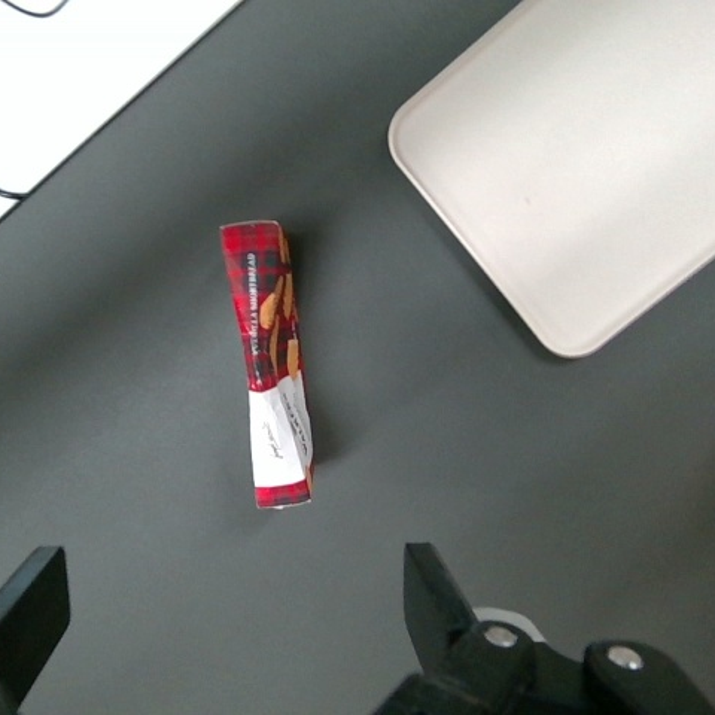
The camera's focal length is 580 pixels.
> How far would the fingers have to move in a straight line to touch the cookie box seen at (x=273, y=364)?
271 mm
